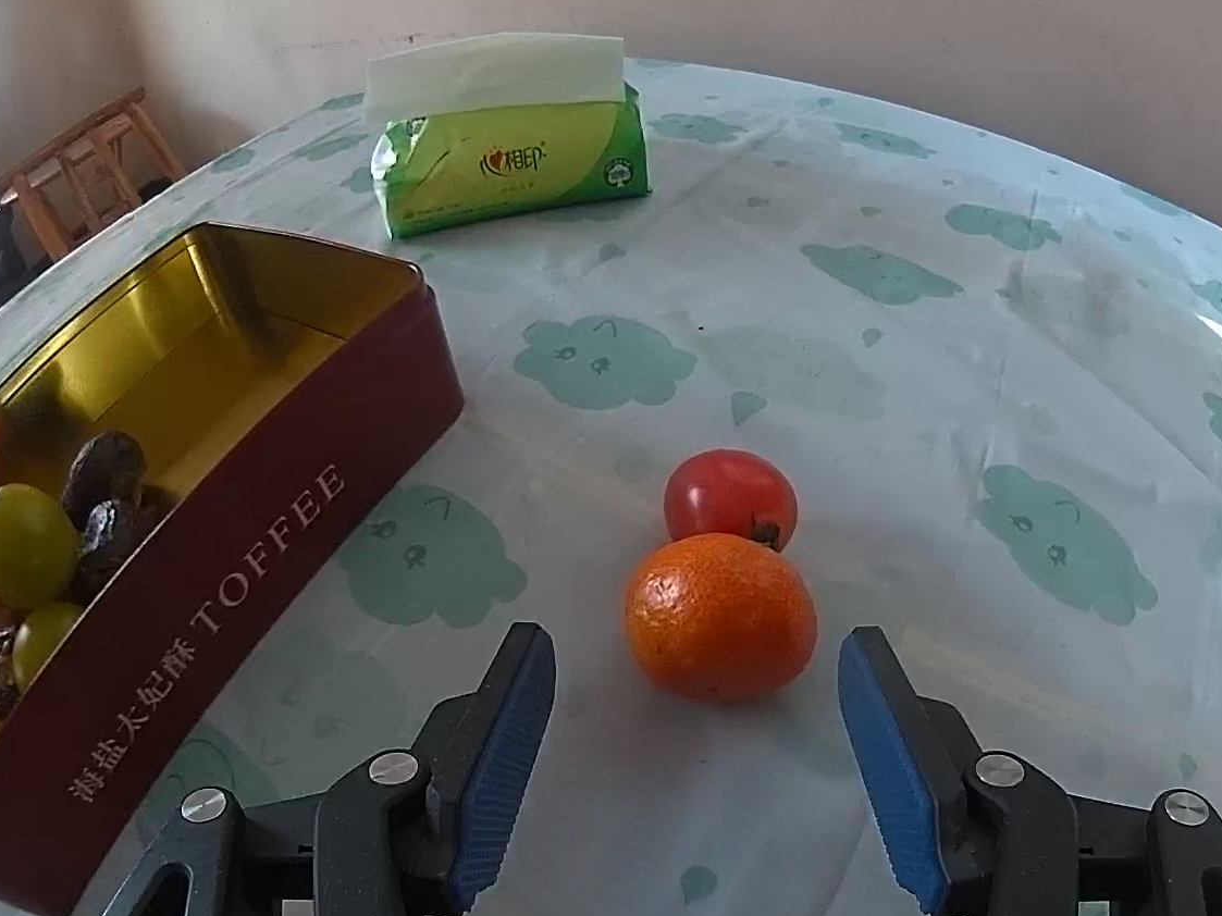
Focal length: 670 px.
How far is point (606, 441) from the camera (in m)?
0.20
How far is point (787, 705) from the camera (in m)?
0.15
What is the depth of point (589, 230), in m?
0.30
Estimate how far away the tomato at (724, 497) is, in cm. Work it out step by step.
Physical span ≈ 3.3 cm
Opposite edges: (663, 491), (798, 505)
Apparent span = √((798 - 663)² + (505 - 491)²) = 136 px
Depth = focal length × physical span / apparent span = 670 × 3.3 / 136 = 16.3 cm
